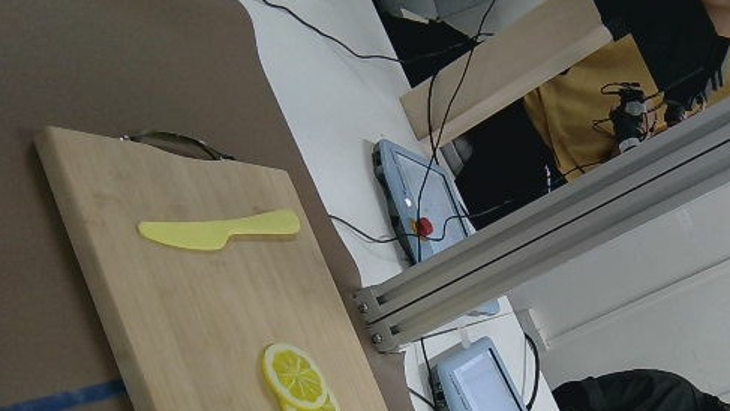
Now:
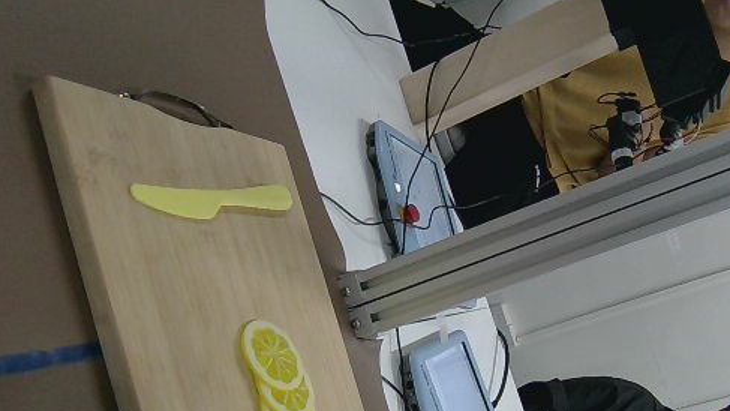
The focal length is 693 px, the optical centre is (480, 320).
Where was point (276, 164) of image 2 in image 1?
[281, 189]
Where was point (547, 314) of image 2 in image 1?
[576, 314]
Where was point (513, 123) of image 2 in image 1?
[518, 127]
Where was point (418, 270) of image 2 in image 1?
[431, 279]
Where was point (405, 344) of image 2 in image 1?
[431, 356]
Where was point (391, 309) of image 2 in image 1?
[410, 320]
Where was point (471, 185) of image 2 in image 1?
[483, 193]
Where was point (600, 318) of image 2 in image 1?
[629, 312]
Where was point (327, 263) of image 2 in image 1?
[342, 281]
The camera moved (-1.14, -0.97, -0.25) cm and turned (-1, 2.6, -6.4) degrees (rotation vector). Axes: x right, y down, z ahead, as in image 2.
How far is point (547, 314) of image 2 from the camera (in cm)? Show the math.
Same point in image 1: (576, 314)
Lens distortion: small
With the camera's turn undone = (576, 314) rotated by (1, -2.6, 6.4) degrees = (545, 311)
Shift in y = 311 - 314 = -3 px, too small to triangulate
Estimated depth: about 260.0 cm
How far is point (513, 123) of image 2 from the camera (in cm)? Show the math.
Same point in image 1: (518, 127)
Lens distortion: small
With the camera's turn undone = (518, 127) rotated by (1, -2.6, 6.4) degrees = (509, 118)
Shift in y = 118 - 123 = -5 px, too small to triangulate
Estimated depth: about 161.5 cm
